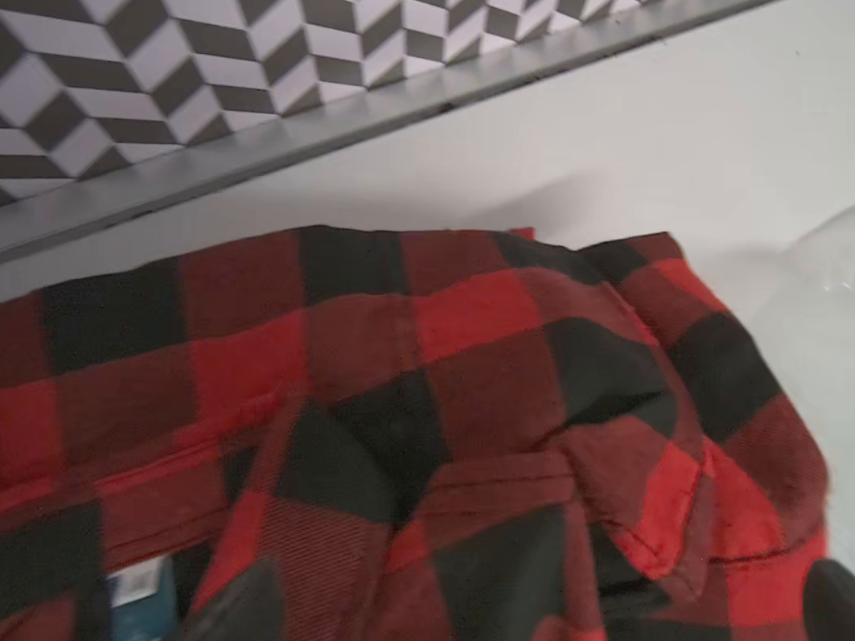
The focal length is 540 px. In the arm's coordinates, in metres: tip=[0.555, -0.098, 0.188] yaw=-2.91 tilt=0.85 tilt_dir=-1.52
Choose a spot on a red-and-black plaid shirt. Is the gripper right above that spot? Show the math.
Red-and-black plaid shirt: at (132, 426)
Going straight down, the gripper lands at: (411, 496)
Offset right in the image: about -0.094 m
Offset up in the image: about 0.024 m
Image right, in the arm's axes = (cos(yaw), sin(yaw)) = (cos(-2.91), sin(-2.91)) = (-0.973, -0.230)
Image up, in the arm's axes = (-sin(yaw), cos(yaw)) = (0.230, -0.973)
Move = offset right * image right + offset up * image up = -0.094 * (-0.973, -0.230) + 0.024 * (0.230, -0.973) = (0.097, -0.002) m
New position = tip + move = (0.555, -0.098) + (0.097, -0.002) = (0.652, -0.100) m
Distance to move = sqrt(0.097^2 + (-0.002)^2) = 0.097 m
Lined up (within 0.02 m)? 0.097 >= 0.02, so no
